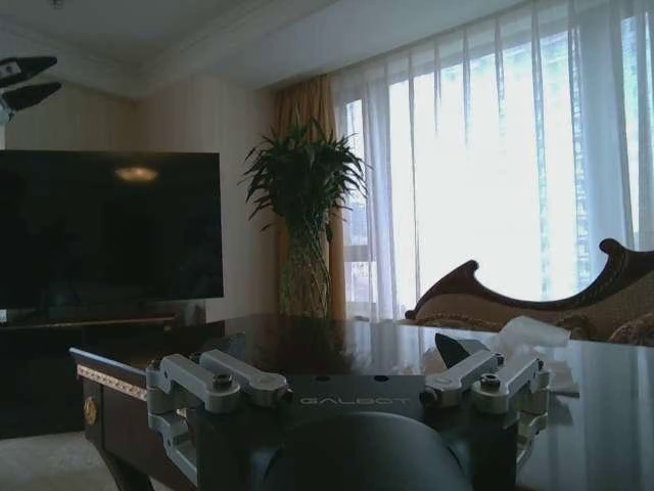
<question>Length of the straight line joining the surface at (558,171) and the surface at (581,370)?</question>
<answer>About 6.7 feet.</answer>
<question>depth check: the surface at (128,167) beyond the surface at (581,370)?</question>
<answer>Yes</answer>
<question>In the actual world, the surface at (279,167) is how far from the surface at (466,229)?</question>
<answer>3.9 feet</answer>
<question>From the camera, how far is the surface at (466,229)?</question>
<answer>8.1 feet, roughly.</answer>
